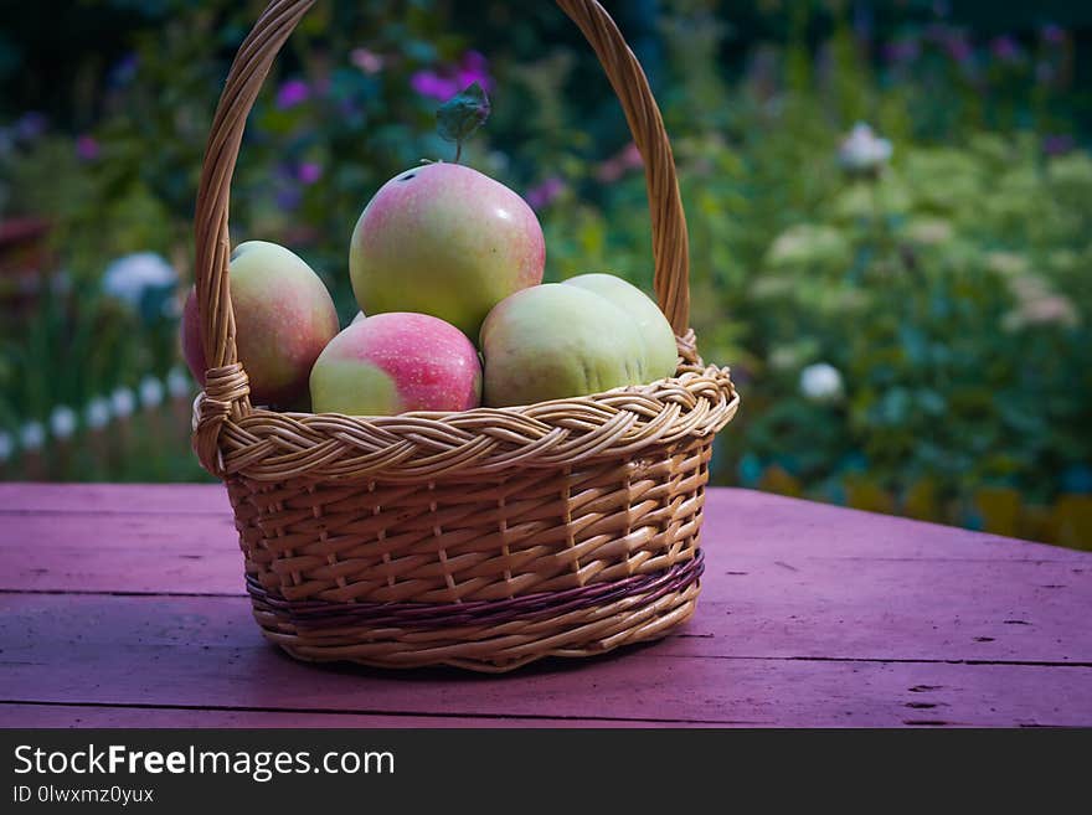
The apple located at x=443, y=244 and the braided rim trim located at x=462, y=434 are 0.11 meters apart.
The purple ribbon band on basket located at x=478, y=609 sits 0.77 meters from the camera.
In camera coordinates, the braided rim trim located at x=462, y=434 has a depth of 0.74 meters.
The estimated depth of the apple located at x=443, y=244 from the camera is 0.82 meters.
The z-distance from the camera to point x=952, y=653 is 0.81 meters.
The range from the camera to point x=266, y=355 is 0.81 meters.
The depth of point x=658, y=454 is 0.79 meters.
